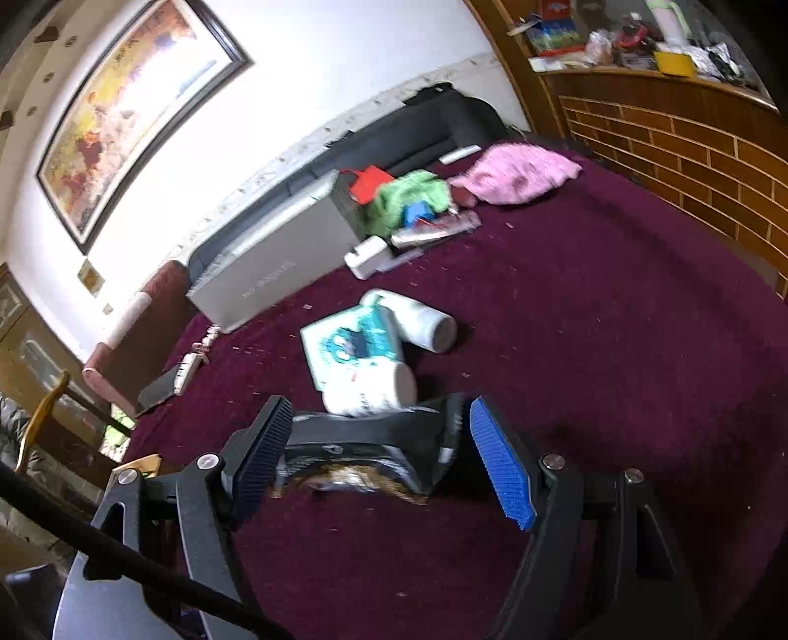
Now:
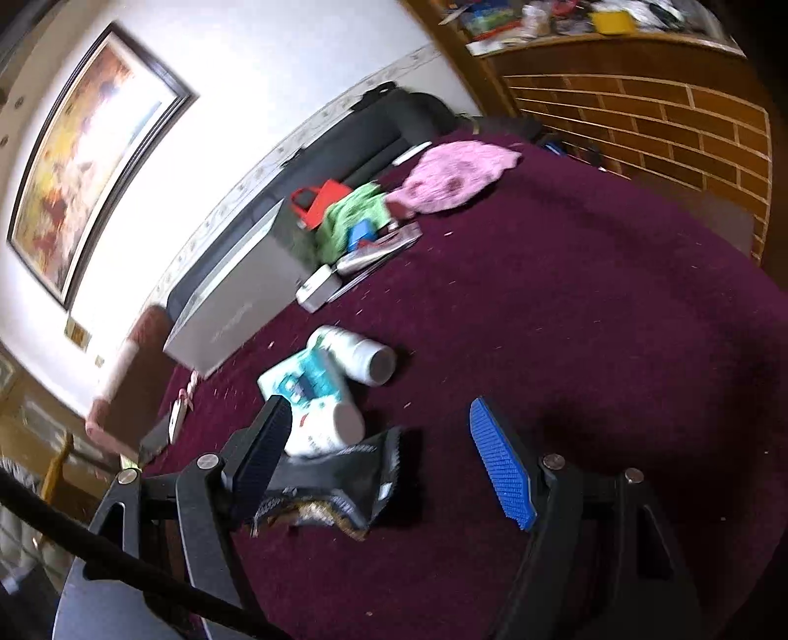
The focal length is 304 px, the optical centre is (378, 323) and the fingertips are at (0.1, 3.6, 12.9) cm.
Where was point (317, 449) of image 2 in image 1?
[368, 408]
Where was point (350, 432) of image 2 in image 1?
[406, 394]
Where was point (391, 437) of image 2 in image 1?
[453, 402]
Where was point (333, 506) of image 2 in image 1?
[381, 470]
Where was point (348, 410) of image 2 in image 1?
[405, 372]
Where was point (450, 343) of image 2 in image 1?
[513, 323]
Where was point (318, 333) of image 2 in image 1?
[375, 294]
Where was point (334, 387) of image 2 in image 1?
[390, 348]
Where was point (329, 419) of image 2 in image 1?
[388, 376]
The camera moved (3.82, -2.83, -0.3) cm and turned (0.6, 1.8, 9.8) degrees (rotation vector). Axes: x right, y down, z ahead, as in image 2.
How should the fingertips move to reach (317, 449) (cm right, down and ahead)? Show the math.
In image 1: (368, 408)
Lens distortion: too large to triangulate
Estimated depth ≈ 18.9 cm
Right of the camera ≈ -4.1 cm
Down from the camera ≈ 8.4 cm
Offset = (right, down, depth) − fingertips = (-4.1, 8.4, 18.9) − (0.1, 3.6, 12.9) = (-4.2, 4.8, 6.0) cm
Between the fingers? no
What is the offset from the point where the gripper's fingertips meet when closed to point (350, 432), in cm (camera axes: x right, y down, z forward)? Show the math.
In image 1: (406, 394)
Lens distortion: small
Corrected for the turn = (406, 394) rotated by (-0.6, -1.8, -9.8) degrees = (408, 392)
Shift in x = 408 − 350 = 58 px
Pixels from centre = 408 − 378 = 30 px
Depth = (focal length × move right − pixels from centre × move ahead) ÷ shift = (304 × 3.82 − 30 × (-0.3)) ÷ 58 = (1161.28 − (-9)) ÷ 58 = 1170.28 ÷ 58 = 20.2 cm
Right of the camera ≈ -1.9 cm
Down from the camera ≈ 7.6 cm
Offset = (right, down, depth) − fingertips = (-1.9, 7.6, 20.2) − (0.1, 3.6, 12.9) = (-2.0, 4.0, 7.3) cm
Between the fingers? no
